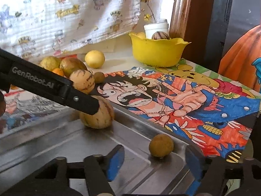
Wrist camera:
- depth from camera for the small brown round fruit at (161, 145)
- Estimated at 18.5 centimeters.
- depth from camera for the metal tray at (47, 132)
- Estimated at 19.6 centimeters.
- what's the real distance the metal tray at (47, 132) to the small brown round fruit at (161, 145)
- Just about 15.5 centimeters.
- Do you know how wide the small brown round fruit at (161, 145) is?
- I'd estimate 3.0 centimeters.
